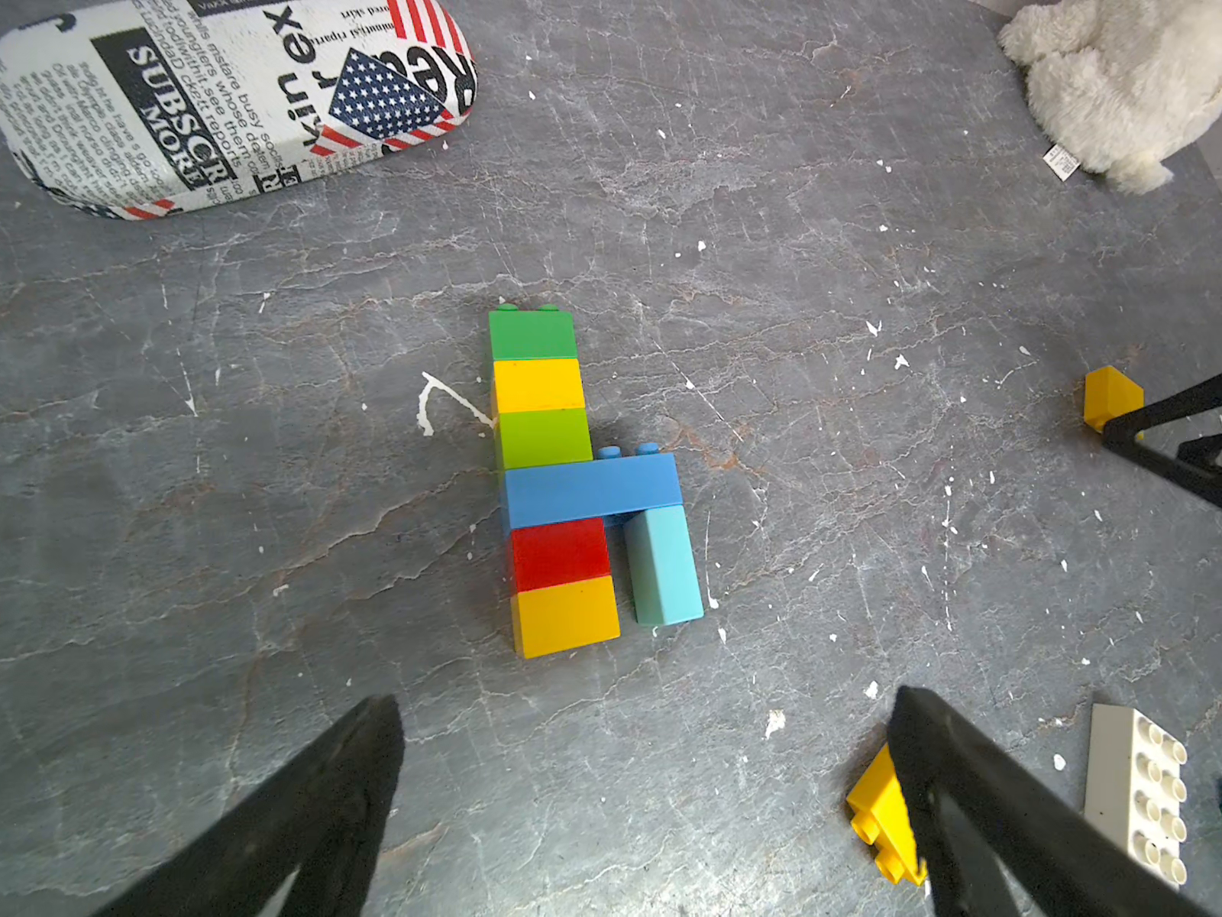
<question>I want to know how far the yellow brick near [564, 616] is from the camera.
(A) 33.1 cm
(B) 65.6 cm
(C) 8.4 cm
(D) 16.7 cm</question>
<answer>D</answer>
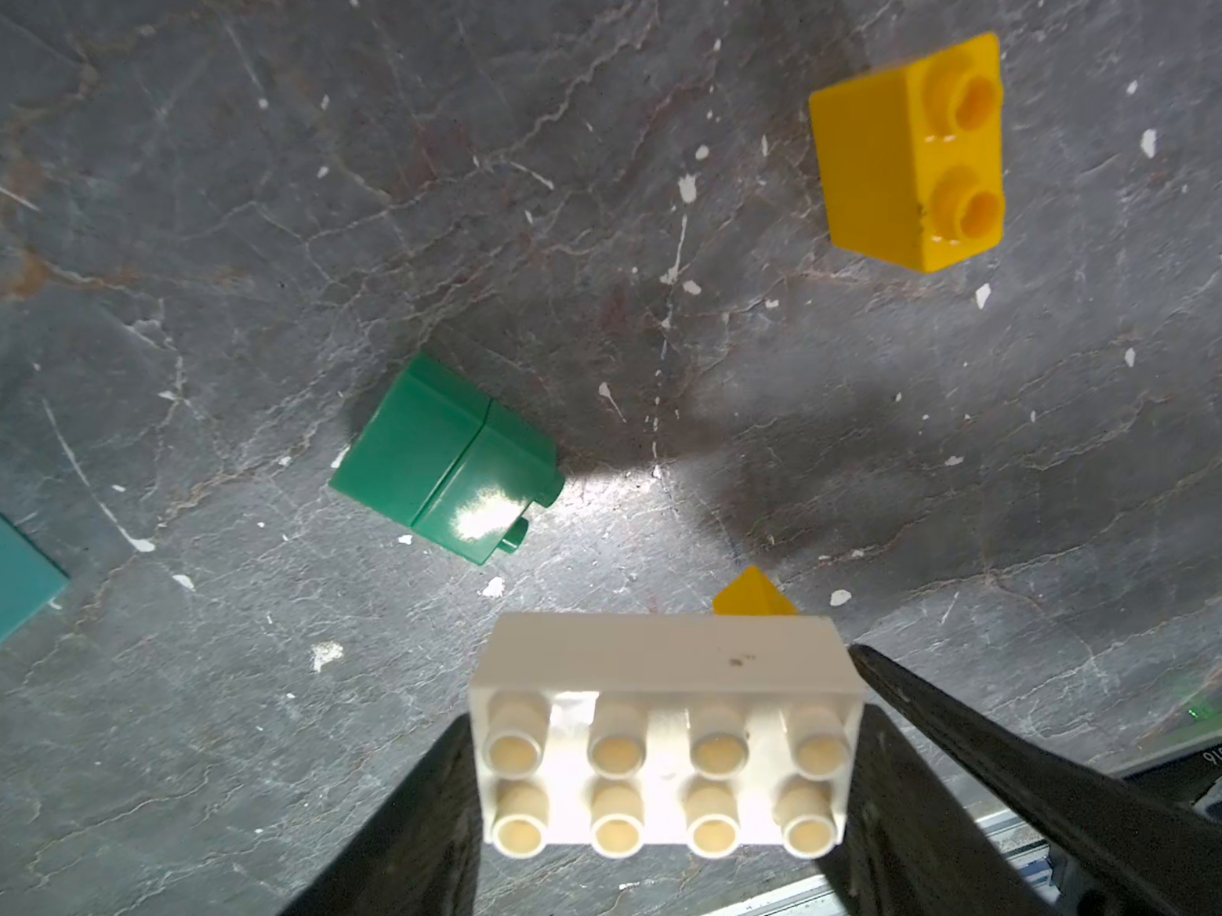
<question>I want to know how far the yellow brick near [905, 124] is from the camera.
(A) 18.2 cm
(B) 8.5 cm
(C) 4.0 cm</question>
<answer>B</answer>
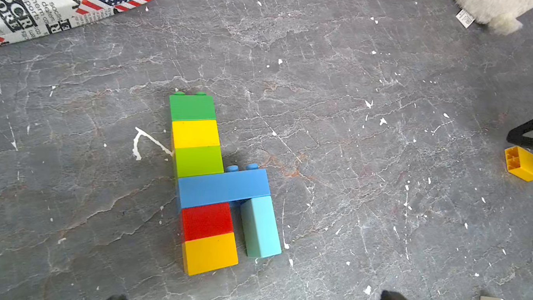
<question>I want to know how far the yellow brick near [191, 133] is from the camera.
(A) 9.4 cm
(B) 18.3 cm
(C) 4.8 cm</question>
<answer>B</answer>
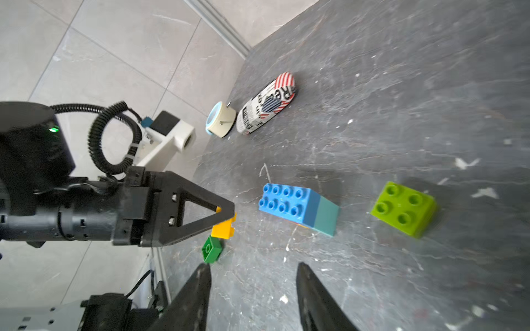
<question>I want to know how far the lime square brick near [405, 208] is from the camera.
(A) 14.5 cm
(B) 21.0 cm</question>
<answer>A</answer>
